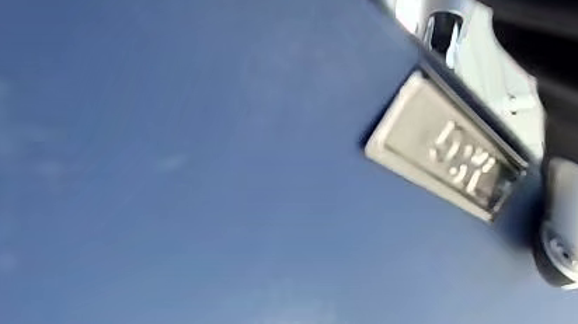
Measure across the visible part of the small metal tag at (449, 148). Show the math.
Actual span ≈ 1.8 cm
Endpoints: (422, 187), (475, 114)
Span in pixels = √((475 − 422)² + (187 − 114)²) = 90 px
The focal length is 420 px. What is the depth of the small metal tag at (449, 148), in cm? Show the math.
Depth = focal length × actual span / span in pixels = 420 × 1.8 / 90 = 8.4 cm
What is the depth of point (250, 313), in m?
0.08
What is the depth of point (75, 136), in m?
0.06
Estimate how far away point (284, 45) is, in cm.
6.7
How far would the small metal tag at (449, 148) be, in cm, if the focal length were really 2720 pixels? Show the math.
Depth = focal length × actual span / span in pixels = 2720 × 1.8 / 90 = 54.4 cm
